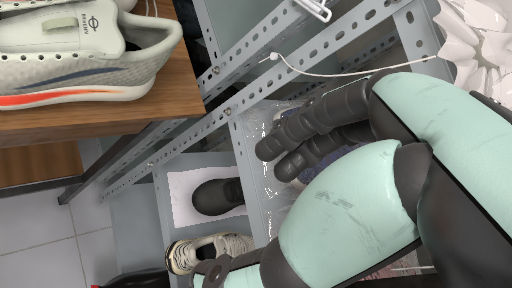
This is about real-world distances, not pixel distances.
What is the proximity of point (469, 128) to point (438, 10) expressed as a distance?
43.9 centimetres

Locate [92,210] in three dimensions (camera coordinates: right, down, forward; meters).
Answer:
(-0.565, 0.230, 1.263)

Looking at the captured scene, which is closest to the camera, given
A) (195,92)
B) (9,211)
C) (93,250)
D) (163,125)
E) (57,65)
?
(57,65)

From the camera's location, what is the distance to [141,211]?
124.5 cm

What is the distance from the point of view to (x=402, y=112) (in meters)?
0.09

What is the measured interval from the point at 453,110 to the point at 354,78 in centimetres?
95.3

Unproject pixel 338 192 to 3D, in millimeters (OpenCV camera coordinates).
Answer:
(18, 10, 79)

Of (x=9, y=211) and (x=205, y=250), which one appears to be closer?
(x=205, y=250)

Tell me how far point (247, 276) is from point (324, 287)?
24 millimetres

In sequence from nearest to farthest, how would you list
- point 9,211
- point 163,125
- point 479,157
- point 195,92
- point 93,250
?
point 479,157 → point 195,92 → point 163,125 → point 9,211 → point 93,250

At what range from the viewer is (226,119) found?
0.70 meters

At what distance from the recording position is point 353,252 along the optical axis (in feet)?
0.26

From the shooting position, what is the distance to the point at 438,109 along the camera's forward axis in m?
0.08

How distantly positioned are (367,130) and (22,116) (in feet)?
1.46

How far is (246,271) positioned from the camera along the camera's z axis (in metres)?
0.10

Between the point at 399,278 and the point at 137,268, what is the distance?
100.6 centimetres

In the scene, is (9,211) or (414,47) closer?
(414,47)

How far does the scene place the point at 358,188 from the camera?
0.249 feet

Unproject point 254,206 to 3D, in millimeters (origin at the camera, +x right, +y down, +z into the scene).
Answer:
(-3, 111, 650)

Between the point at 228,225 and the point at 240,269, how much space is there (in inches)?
36.75

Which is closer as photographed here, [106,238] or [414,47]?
[414,47]

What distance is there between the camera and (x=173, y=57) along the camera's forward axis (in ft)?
2.01

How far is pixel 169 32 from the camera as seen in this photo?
0.47m
